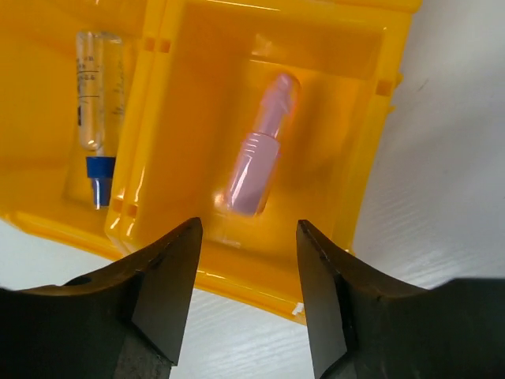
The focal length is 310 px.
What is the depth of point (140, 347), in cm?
8.0
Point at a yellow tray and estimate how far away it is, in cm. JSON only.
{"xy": [379, 118], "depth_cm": 14.5}
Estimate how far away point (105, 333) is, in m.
0.062
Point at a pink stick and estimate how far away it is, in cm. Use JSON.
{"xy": [260, 150], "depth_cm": 18.5}
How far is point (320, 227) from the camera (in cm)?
22.2
